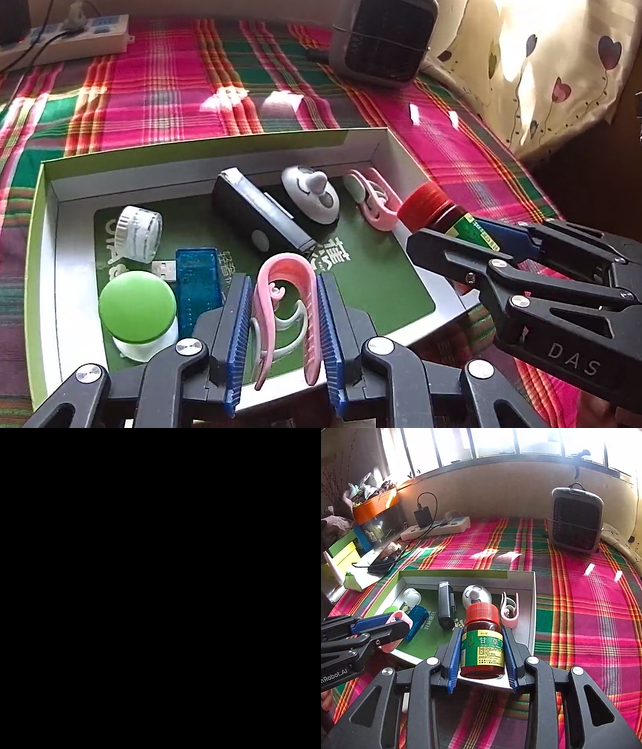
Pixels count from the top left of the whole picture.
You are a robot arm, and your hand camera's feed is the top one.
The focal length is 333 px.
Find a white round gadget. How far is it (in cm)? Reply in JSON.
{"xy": [310, 194], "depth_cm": 19.8}
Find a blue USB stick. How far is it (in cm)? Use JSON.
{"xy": [195, 279], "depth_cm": 15.2}
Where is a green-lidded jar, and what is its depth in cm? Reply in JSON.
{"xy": [138, 308], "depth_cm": 12.0}
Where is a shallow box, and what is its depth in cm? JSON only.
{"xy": [44, 240], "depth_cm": 14.2}
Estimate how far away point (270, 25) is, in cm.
45.8
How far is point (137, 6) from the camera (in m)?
0.394
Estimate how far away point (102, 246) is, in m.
0.167
